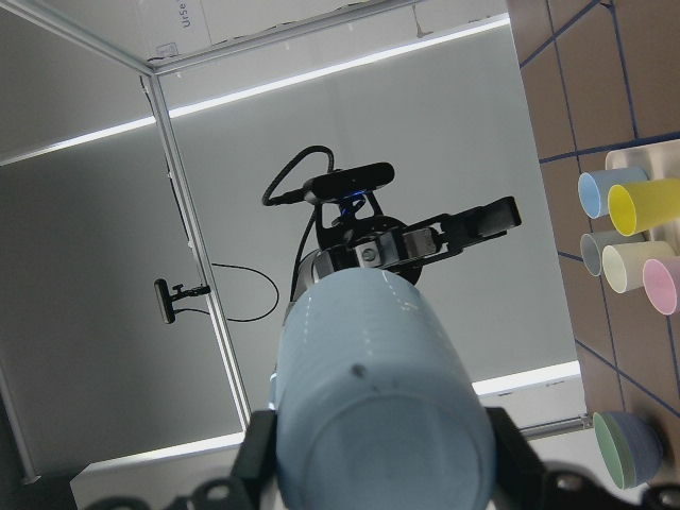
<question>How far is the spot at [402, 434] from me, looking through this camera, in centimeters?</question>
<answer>Around 12.0 cm.</answer>
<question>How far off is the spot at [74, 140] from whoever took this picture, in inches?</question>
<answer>Its depth is about 98.4 in.</answer>
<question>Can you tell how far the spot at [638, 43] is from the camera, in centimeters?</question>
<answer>71.1 cm or so.</answer>
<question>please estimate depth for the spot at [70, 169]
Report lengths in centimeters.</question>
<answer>Roughly 253.0 cm.</answer>
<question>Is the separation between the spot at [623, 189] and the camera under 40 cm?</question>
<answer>no</answer>
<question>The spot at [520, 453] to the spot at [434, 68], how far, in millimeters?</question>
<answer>~2415 mm</answer>
